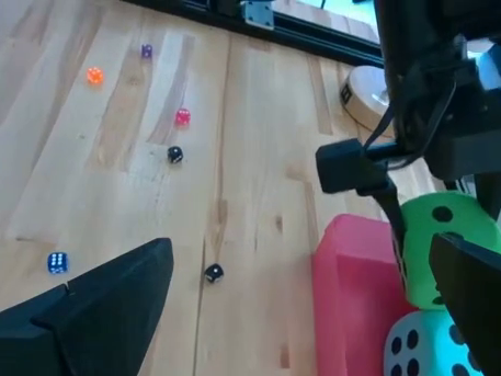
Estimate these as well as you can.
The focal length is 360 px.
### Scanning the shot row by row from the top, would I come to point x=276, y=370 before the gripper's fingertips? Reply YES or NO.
NO

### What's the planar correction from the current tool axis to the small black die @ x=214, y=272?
Left: 0.070 meters, then down: 0.133 meters

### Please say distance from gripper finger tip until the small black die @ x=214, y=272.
Approx. 0.249 meters

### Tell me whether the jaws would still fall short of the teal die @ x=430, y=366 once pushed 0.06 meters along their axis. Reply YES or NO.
YES

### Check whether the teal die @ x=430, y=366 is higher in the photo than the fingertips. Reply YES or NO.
NO

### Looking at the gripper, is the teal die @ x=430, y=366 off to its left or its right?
Right

